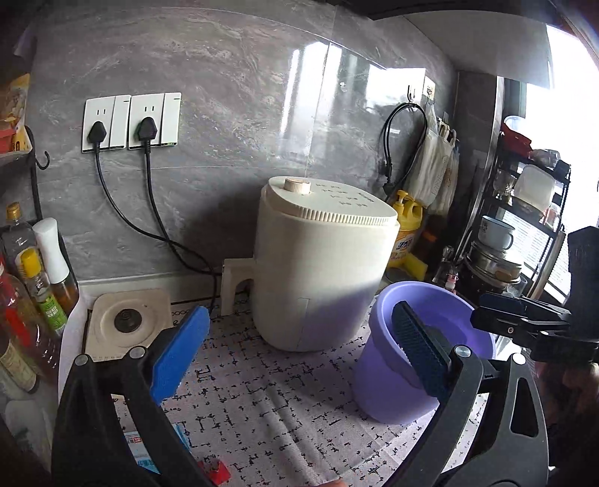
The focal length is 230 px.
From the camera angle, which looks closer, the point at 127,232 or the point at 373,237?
the point at 373,237

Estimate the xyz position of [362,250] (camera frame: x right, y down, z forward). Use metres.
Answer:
(0.082, 0.013, 0.288)

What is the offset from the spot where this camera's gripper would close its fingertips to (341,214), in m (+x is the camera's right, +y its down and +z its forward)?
(0.050, -0.065, 0.132)

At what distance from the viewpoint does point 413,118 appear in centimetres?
53.9

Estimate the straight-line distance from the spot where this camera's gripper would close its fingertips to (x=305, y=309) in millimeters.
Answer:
190

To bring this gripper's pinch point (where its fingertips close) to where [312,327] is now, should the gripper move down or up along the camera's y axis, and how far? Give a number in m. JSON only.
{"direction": "down", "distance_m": 0.097}

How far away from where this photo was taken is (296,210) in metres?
0.26

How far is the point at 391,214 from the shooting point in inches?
11.98

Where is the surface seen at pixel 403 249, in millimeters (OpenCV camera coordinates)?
(317, 27, 648)

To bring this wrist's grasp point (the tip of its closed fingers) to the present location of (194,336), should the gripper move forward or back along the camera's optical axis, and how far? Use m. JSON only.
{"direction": "back", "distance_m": 0.039}

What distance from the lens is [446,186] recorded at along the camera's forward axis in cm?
61.9

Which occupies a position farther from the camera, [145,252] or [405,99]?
[405,99]

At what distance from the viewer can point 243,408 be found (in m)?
0.26

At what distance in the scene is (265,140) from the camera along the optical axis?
1.291 ft

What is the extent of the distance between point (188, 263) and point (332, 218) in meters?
0.31

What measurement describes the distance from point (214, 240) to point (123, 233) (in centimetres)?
18.4

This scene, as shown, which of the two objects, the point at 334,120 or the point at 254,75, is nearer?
the point at 254,75

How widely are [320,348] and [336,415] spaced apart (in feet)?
0.41

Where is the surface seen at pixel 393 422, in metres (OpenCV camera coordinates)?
(0.140, 0.269, 0.238)

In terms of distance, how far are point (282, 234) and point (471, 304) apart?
0.67 m

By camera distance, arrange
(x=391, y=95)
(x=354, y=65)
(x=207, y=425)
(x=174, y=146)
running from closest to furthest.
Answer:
(x=207, y=425)
(x=174, y=146)
(x=354, y=65)
(x=391, y=95)

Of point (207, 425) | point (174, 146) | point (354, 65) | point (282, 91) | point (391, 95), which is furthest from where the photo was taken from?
point (391, 95)

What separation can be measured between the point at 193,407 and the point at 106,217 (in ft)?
1.12

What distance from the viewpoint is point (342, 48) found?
35.7 centimetres

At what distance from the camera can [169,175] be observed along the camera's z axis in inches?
13.22

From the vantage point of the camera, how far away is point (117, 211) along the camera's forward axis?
295 millimetres

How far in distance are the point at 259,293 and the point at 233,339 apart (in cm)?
10.9
